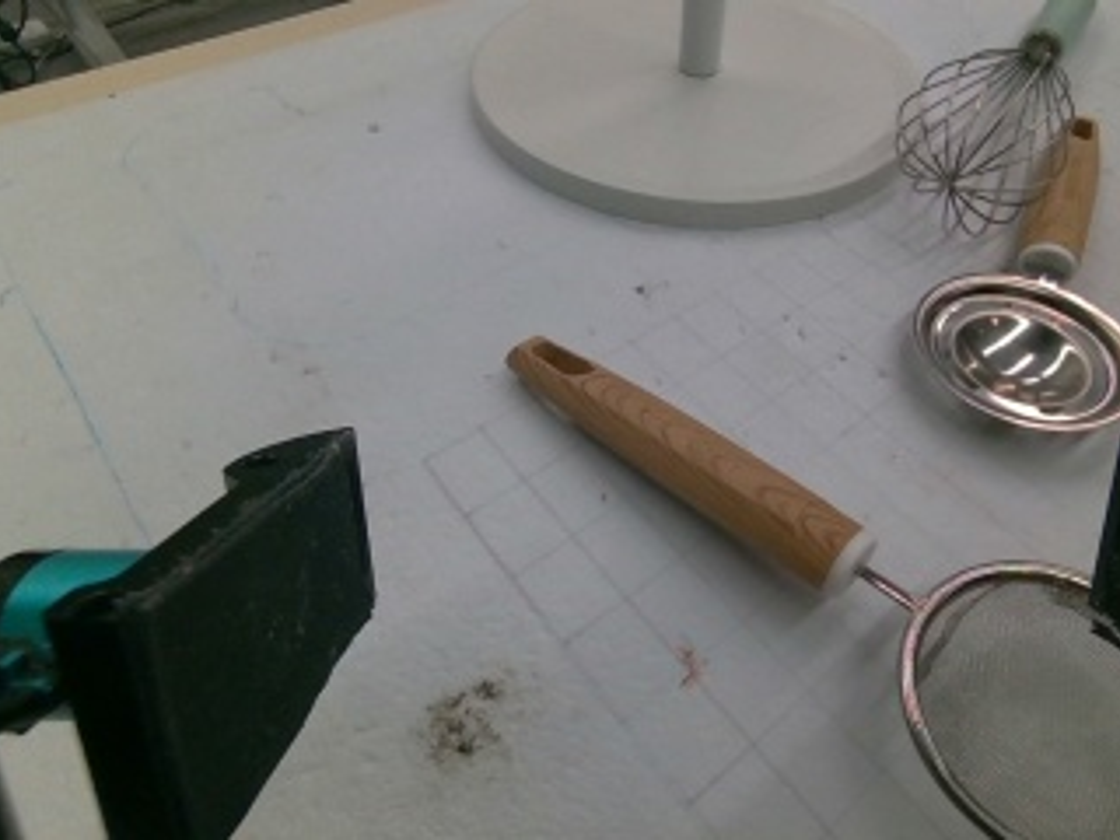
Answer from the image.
### To pick up the handle located at (771, 512), how wide is it across? Round it. Reply in plain English.
A gripper closing on the handle located at (771, 512) needs an opening of about 2 cm.

### Camera distance of the strainer located at (1069, 757)? Round it. Reply in plain English.
The strainer located at (1069, 757) appears at a camera distance of 18 cm.

### In three-dimensional space, how far apart are the handle located at (771, 512) and the whisk located at (985, 113)? Round it. Reply in plain English.
Measured point to point, the handle located at (771, 512) and the whisk located at (985, 113) are 28 cm apart.

